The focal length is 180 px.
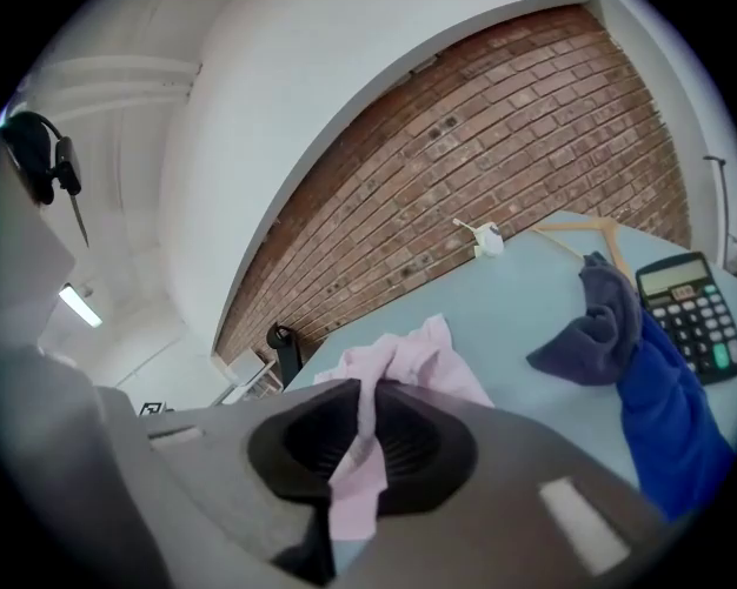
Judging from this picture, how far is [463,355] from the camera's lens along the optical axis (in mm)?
279

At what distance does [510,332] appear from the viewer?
0.807ft

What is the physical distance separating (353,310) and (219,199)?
1001 mm

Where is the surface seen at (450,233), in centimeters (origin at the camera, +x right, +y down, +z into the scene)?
(29.4, -22.0, 58.7)

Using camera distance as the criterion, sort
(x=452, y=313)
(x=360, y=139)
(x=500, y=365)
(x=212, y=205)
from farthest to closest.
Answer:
(x=212, y=205), (x=360, y=139), (x=452, y=313), (x=500, y=365)

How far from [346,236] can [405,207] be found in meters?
0.28

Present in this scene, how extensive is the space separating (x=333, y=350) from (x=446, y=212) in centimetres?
70.5

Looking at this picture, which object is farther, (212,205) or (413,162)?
(212,205)

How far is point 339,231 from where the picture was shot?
744 millimetres

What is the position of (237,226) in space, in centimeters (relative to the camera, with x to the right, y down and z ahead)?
(-70.3, -36.4, 78.8)

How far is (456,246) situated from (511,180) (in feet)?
0.99

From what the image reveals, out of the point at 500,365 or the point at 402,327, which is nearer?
the point at 500,365

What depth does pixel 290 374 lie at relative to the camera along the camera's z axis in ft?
3.45

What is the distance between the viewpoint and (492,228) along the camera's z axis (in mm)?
451

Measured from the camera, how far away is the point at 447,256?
0.63m

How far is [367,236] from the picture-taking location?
2.326ft

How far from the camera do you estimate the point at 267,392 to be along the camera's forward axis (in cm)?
149.9

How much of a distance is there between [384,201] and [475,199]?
32.3 centimetres

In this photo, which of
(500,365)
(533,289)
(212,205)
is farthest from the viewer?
(212,205)

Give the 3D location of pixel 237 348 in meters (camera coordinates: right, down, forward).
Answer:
(-1.745, 0.727, 2.002)

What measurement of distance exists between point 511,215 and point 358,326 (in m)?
0.76

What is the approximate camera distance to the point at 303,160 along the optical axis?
0.54 metres

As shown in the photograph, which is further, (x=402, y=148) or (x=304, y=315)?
(x=304, y=315)
